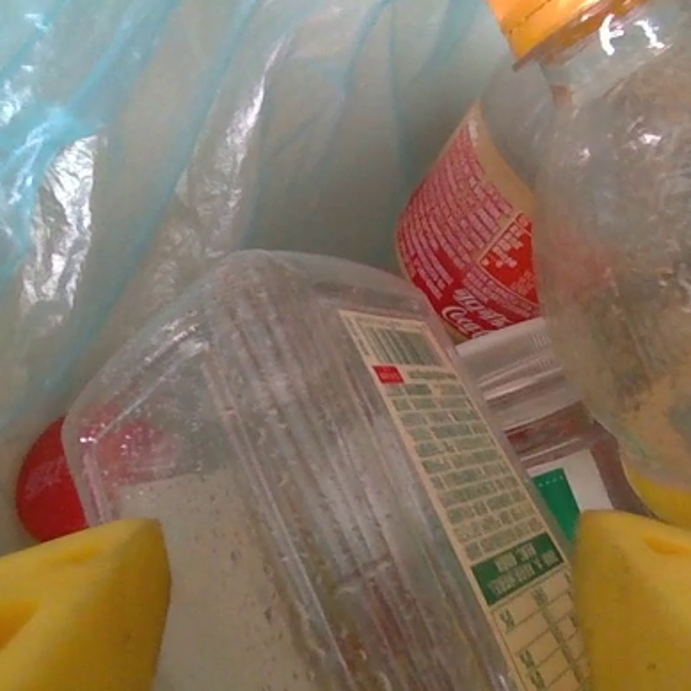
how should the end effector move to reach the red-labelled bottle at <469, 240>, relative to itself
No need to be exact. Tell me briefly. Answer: Head 0.02 meters right, 0.01 meters up and 0.08 meters forward.
